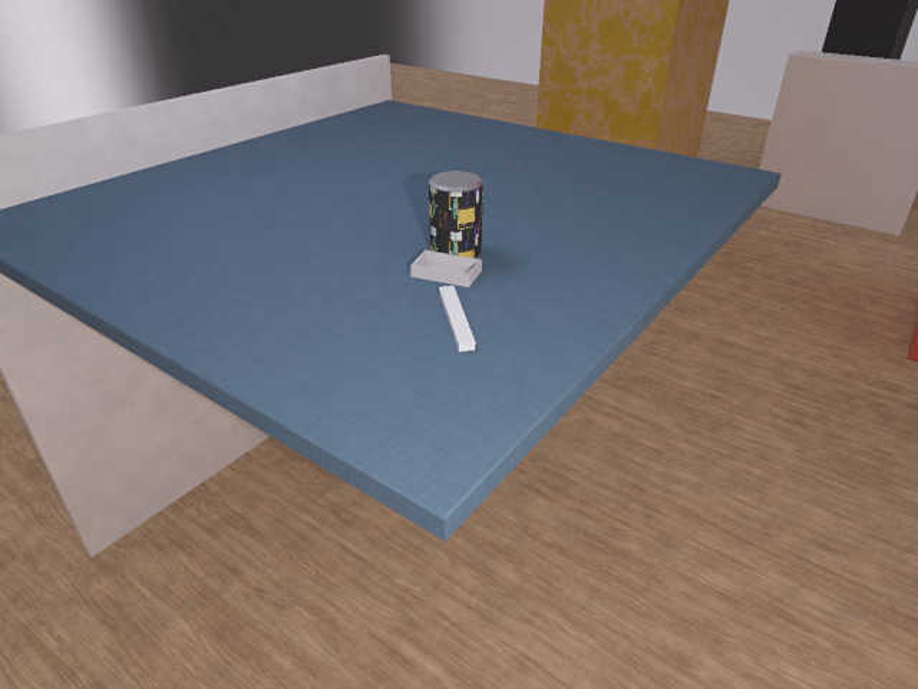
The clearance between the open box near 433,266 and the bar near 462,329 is 2 centimeters.
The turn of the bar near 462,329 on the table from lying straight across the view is 79°.
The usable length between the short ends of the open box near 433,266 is 8 centimeters.
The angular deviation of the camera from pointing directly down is 57°.
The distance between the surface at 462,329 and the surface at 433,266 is 18 centimeters.
